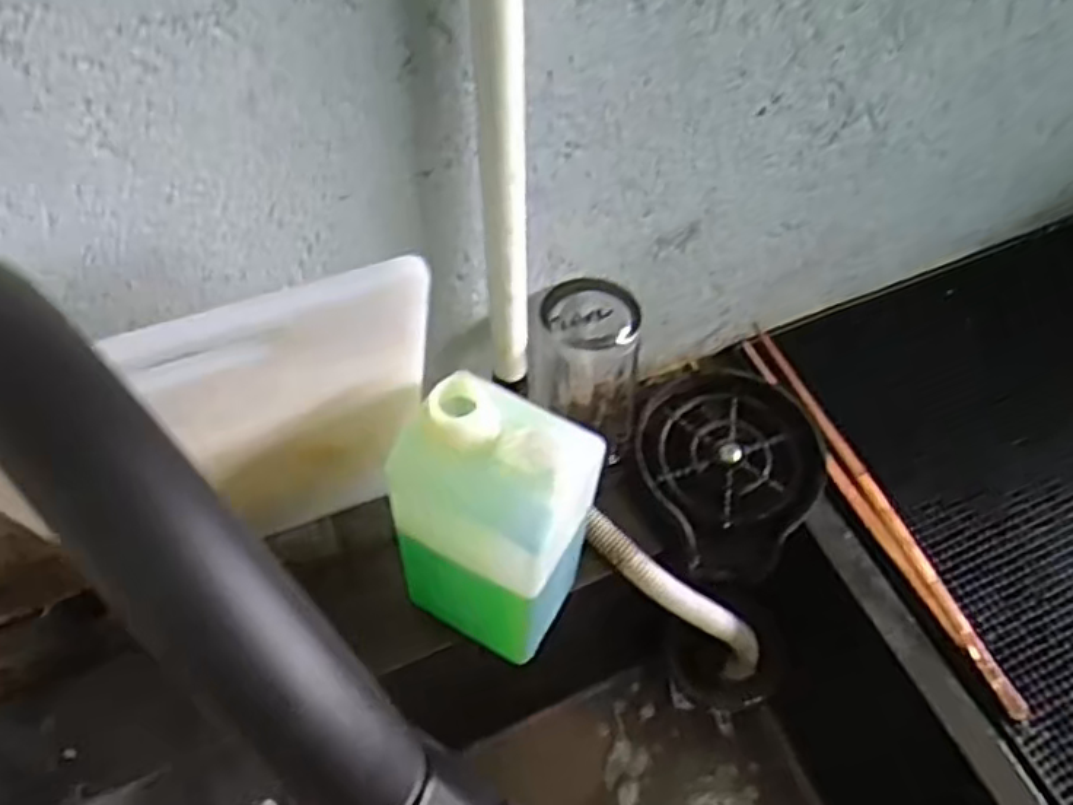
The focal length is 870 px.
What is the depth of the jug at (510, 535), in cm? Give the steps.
Edge pixels: (545, 409), (439, 621)
True span ~ 12.5 cm
Apparent span = sqrt((545 - 439)**2 + (621 - 409)**2) = 237 px
Depth = focal length * true span / apparent span = 870 * 12.5 / 237 = 45.9 cm
